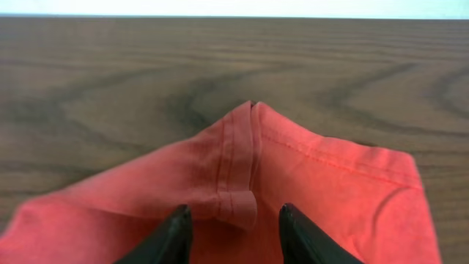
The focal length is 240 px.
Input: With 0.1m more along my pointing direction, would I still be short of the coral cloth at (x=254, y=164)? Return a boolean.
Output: False
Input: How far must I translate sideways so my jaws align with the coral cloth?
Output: Best guess: 0.011m right.
